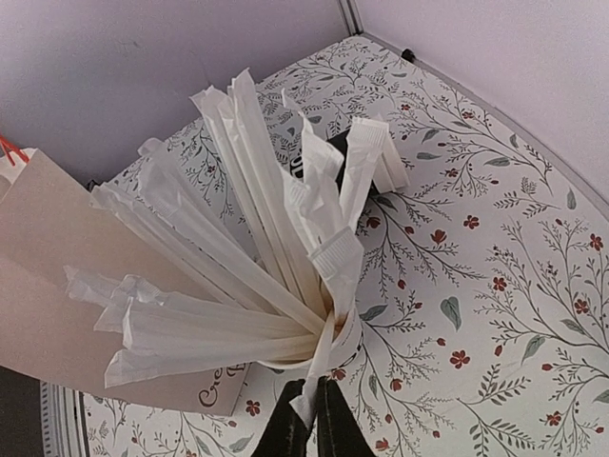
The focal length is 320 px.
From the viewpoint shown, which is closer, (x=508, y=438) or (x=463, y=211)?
(x=508, y=438)

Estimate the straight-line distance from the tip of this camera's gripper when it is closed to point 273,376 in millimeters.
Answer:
226

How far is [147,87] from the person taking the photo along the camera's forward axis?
595 millimetres

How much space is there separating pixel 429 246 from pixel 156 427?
36.7 centimetres

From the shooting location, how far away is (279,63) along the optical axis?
0.672 meters

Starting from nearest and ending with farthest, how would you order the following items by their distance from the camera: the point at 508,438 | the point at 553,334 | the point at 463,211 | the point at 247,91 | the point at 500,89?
the point at 247,91 → the point at 508,438 → the point at 553,334 → the point at 463,211 → the point at 500,89

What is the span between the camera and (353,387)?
0.874ft

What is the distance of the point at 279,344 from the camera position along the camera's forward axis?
191 millimetres

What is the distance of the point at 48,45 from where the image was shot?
43.0 cm

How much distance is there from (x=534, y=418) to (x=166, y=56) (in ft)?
2.605

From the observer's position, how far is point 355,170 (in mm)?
129

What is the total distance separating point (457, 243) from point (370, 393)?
0.169 m

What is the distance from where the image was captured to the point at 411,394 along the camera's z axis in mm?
245

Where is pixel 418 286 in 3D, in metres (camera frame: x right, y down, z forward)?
(0.108, 0.058, 0.297)

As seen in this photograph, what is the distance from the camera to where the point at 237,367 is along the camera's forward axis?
0.977 ft

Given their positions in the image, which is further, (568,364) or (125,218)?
(568,364)

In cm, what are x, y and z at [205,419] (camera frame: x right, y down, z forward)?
(-10.6, 20.3, 29.0)

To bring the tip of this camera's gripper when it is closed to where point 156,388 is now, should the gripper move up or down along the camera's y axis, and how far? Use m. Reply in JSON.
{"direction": "down", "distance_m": 0.070}

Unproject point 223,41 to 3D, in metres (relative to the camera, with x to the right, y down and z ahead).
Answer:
(-0.173, -0.387, 0.590)

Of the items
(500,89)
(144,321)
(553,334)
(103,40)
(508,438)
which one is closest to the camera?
(144,321)

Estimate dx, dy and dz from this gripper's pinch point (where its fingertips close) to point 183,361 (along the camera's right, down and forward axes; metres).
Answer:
(-0.058, 0.010, 0.040)

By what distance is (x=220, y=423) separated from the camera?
283 millimetres

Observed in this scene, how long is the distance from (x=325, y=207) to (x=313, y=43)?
71.0 cm

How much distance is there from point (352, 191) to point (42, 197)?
0.155 meters

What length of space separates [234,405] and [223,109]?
276 millimetres

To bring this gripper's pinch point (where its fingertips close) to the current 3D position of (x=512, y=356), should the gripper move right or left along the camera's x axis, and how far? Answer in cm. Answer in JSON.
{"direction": "right", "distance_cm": 17.9}
